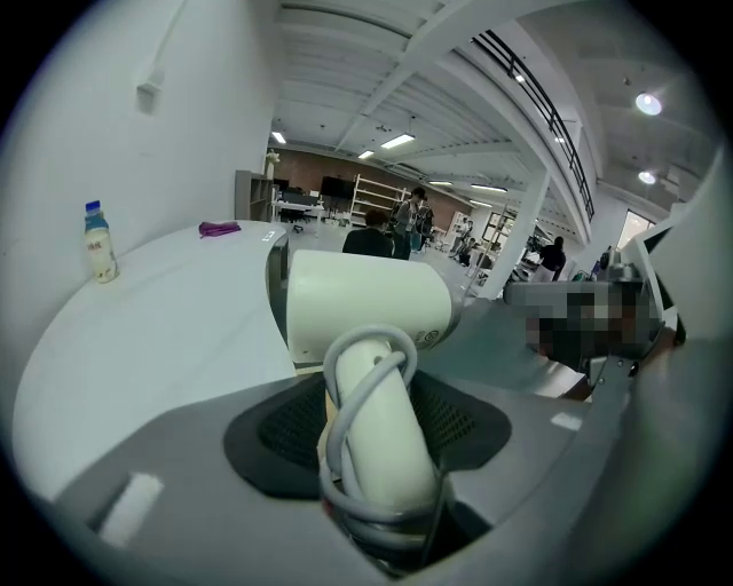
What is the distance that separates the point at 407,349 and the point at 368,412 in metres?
0.04

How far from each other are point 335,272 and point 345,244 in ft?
5.50

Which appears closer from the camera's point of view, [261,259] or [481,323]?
[261,259]

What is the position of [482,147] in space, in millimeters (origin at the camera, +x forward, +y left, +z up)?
(2218, -2135, 2585)

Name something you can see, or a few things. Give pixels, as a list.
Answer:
- grey cord (345, 395)

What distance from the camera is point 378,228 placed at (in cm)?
164.5

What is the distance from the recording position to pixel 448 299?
98mm

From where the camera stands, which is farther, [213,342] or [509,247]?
[509,247]

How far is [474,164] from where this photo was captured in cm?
323.1

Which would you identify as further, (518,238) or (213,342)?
(518,238)

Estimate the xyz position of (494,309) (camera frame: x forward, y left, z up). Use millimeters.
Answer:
(2436, -2122, -324)

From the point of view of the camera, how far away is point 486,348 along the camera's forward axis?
155.8cm

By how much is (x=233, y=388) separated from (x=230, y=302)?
179 mm

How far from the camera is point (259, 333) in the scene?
245 millimetres

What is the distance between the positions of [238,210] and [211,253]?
3.746 ft

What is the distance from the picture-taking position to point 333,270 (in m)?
0.09

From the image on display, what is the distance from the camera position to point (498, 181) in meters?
3.42

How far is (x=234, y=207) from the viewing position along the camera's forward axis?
1.17 metres
